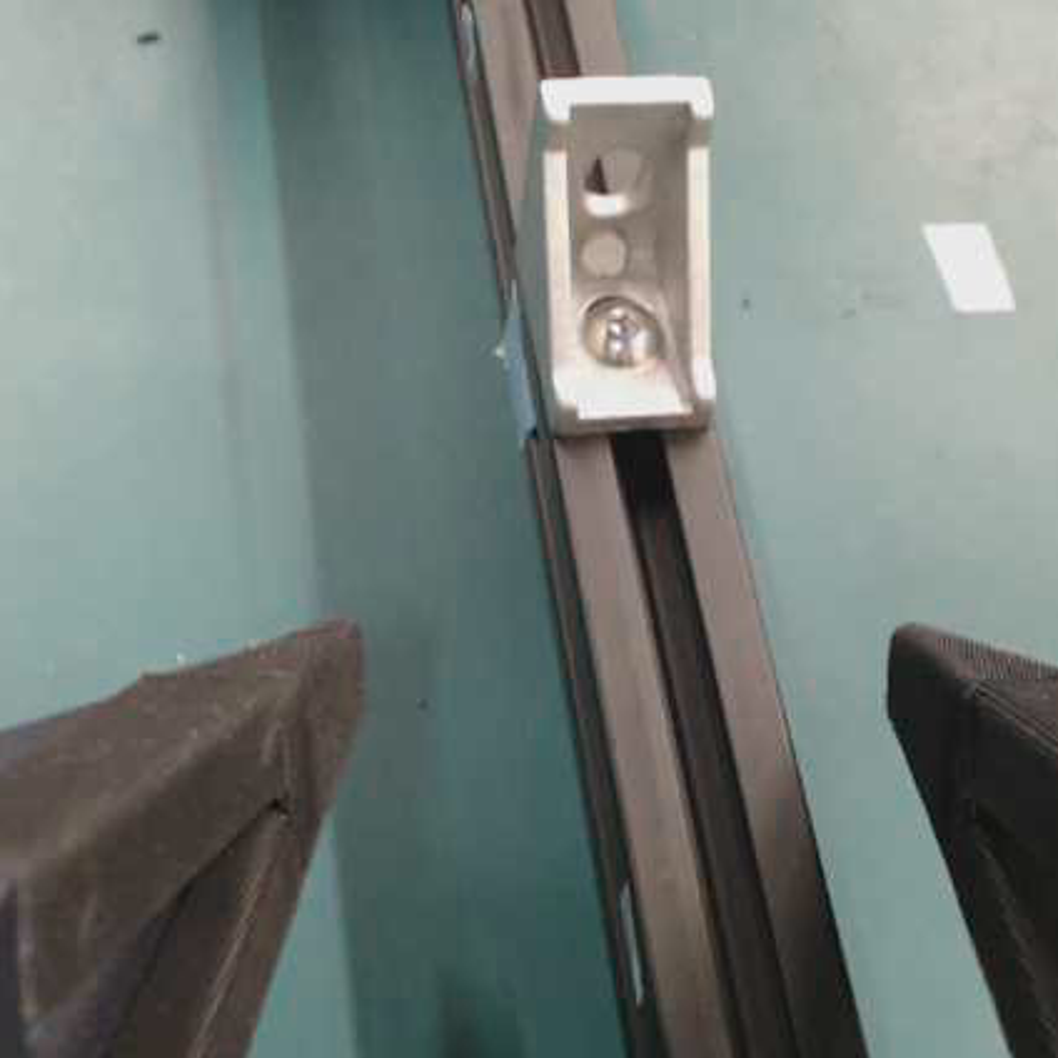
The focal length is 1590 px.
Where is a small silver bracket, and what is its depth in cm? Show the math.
Position in the image: (612, 238)
Opposite edges: (614, 78), (617, 430)
Span in the image = sqrt((617 - 614)^2 + (430 - 78)^2) = 352 px
Real span: about 3.7 cm
Depth = focal length * real span / span in the image = 1590 * 3.7 / 352 = 16.7 cm
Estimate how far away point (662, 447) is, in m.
0.180
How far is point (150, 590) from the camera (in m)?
0.201
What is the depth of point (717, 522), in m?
0.174
